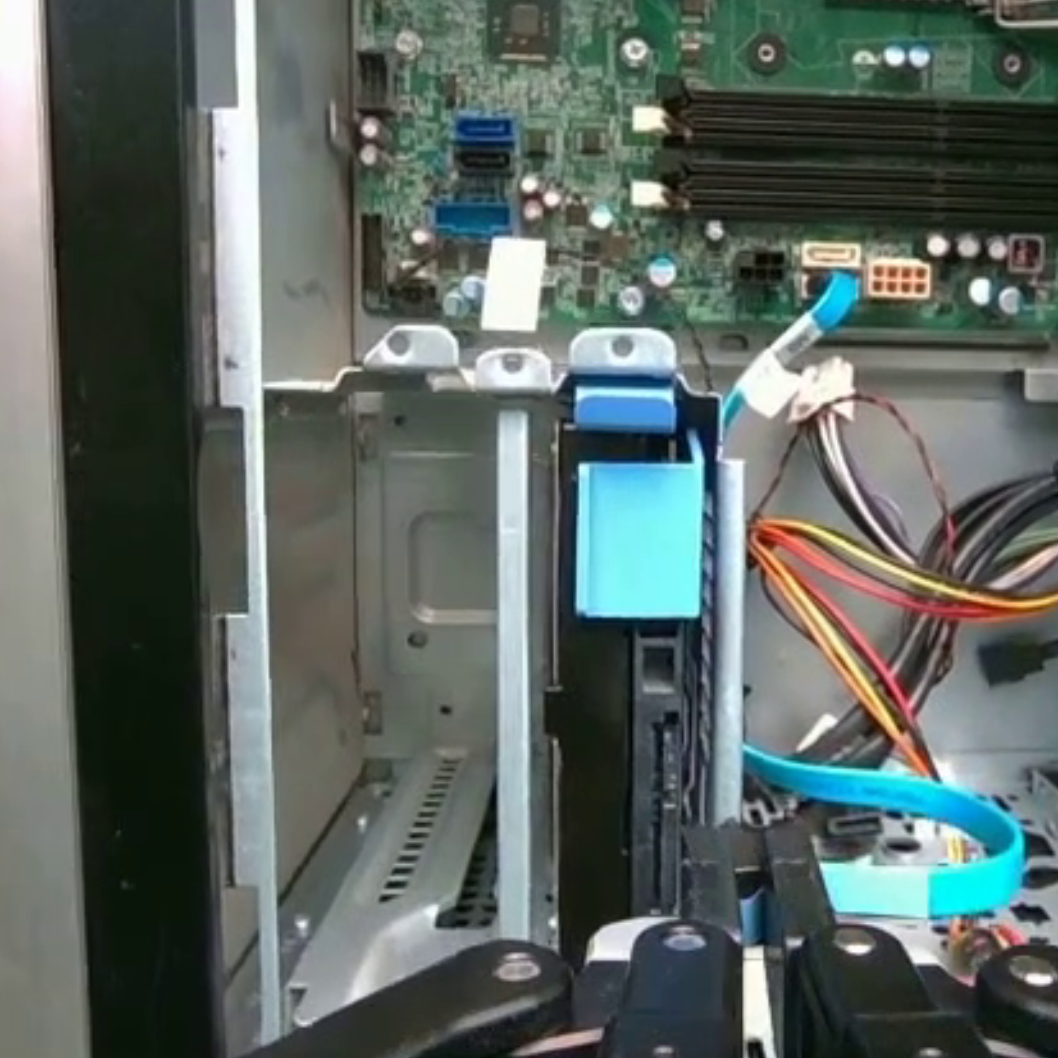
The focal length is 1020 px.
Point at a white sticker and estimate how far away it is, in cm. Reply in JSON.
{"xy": [513, 285], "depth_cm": 24.5}
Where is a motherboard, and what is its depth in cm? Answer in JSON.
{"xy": [762, 11], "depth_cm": 30.0}
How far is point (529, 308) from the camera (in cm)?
24.3
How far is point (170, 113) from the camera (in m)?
0.143
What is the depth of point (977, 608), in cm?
26.0
